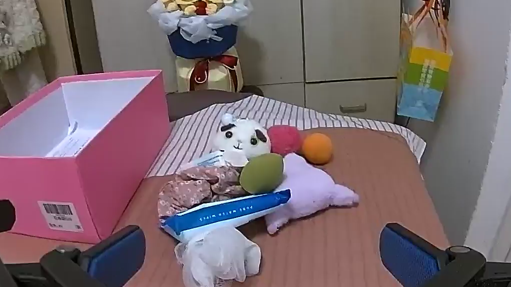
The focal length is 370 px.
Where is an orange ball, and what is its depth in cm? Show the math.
Pixel: (318, 149)
Edge pixels: (301, 145), (333, 151)
Span in pixels = sqrt((333 - 301)**2 + (151 - 145)**2) = 33 px
Real span ~ 4.3 cm
Depth = focal length * real span / span in pixels = 370 * 4.3 / 33 = 48.2 cm
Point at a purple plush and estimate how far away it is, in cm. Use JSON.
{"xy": [309, 196], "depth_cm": 39.0}
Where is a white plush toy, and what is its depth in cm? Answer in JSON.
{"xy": [244, 139], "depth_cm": 44.8}
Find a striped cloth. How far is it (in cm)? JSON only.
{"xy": [201, 121], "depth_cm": 62.2}
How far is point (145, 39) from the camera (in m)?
1.174
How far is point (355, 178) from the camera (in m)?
0.467
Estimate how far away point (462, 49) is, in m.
0.778
